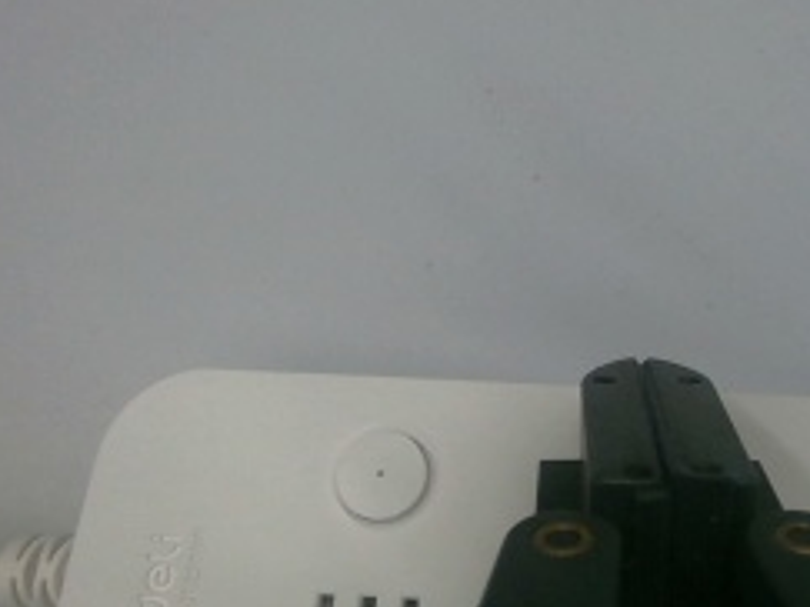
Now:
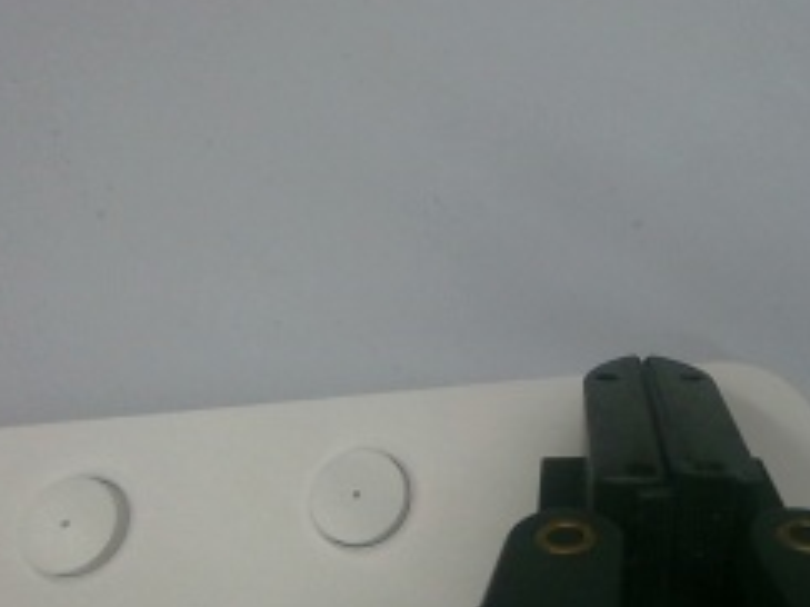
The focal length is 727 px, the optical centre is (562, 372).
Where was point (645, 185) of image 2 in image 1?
out of view
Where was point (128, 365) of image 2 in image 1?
[569, 331]
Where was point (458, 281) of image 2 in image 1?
out of view
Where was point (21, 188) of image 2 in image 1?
[458, 145]
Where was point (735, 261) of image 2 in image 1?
out of view
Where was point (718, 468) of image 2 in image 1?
on the gripper
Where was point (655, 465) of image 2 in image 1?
on the gripper
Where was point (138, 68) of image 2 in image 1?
[561, 40]
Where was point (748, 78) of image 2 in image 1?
out of view
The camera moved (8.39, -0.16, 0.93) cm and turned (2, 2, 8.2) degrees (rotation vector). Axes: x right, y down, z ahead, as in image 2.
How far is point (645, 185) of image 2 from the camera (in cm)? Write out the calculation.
In image 1: out of view, so can't triangulate
Depth by eye ≈ 16.5 cm
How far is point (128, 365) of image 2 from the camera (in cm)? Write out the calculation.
In image 1: (569, 331)
Lens distortion: small
Corrected for the turn = (569, 331) rotated by (-2, -2, -8.2) degrees = (540, 358)
Shift in x = 540 − 128 = 412 px
Pixels from centre = 540 − 562 = -22 px
Depth = (focal length × move right − pixels from centre × move ahead) ÷ shift = (727 × 8.39 − (-22) × 0.93) ÷ 412 = (6099.53 − (-20.46)) ÷ 412 = 6119.99 ÷ 412 = 14.9 cm
